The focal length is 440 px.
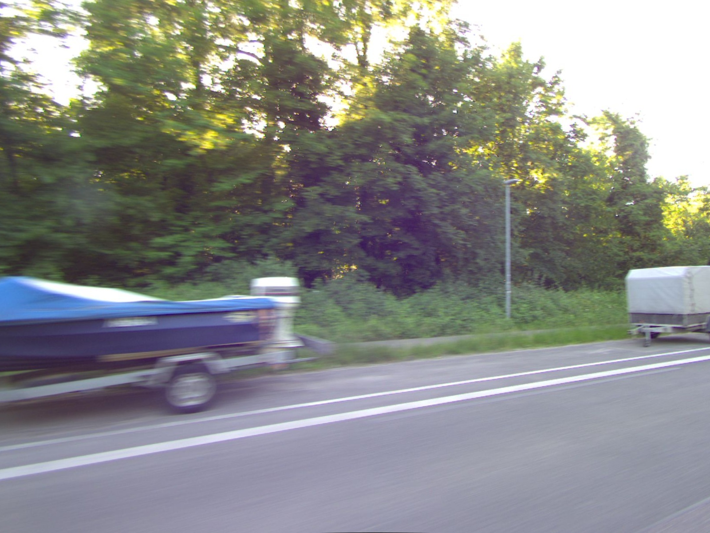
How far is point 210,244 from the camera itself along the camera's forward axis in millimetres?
16084

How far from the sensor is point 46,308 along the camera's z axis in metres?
4.81

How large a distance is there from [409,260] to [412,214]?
2112 mm

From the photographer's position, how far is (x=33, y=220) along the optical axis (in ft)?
41.6

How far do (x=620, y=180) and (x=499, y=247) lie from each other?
33.9 ft

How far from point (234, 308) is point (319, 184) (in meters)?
11.9

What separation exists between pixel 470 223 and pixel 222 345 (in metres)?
15.6

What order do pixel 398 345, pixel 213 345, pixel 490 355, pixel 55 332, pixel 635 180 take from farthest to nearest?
pixel 635 180 → pixel 398 345 → pixel 490 355 → pixel 213 345 → pixel 55 332

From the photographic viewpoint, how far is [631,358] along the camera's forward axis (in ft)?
27.7

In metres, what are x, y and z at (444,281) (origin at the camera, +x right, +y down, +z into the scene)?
(3.75, 0.60, 18.02)

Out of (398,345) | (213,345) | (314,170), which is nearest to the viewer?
(213,345)

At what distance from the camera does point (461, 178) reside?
16532mm

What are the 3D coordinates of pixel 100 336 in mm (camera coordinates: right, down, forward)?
(-2827, 752, 5031)

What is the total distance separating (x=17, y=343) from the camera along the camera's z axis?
4.82 m

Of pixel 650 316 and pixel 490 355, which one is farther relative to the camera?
pixel 650 316

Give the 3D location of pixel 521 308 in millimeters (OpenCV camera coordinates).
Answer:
(6492, 1580, 16733)

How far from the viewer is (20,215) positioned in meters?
12.6

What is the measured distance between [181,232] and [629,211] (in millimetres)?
22588

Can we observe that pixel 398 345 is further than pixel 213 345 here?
Yes

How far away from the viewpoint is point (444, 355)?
9058mm

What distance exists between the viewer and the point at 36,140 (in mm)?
12857

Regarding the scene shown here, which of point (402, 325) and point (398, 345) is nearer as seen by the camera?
point (398, 345)

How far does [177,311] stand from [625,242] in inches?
1099
